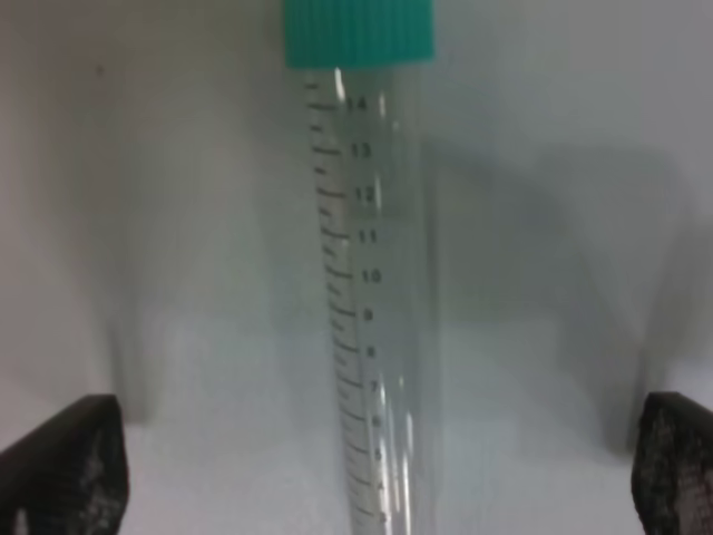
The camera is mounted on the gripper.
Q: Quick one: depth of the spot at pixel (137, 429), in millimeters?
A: around 135mm
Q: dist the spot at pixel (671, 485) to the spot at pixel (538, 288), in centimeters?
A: around 4.0cm
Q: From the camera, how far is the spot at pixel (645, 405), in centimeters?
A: around 12.6cm
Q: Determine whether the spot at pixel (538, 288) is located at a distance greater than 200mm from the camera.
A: no
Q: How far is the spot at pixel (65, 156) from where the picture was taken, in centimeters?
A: around 11.8cm
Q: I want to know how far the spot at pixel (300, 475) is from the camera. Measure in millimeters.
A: around 137mm
